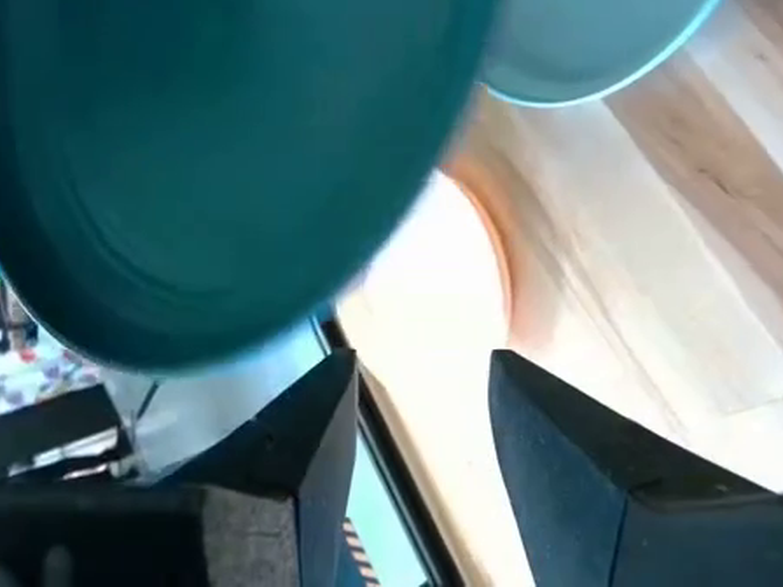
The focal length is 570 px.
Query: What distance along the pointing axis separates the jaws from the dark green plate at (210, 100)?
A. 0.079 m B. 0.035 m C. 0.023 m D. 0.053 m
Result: A.
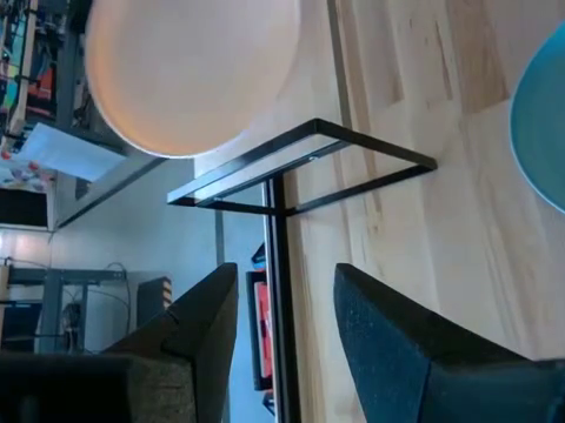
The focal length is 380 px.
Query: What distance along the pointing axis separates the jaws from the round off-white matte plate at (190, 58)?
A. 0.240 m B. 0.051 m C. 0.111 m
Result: A.
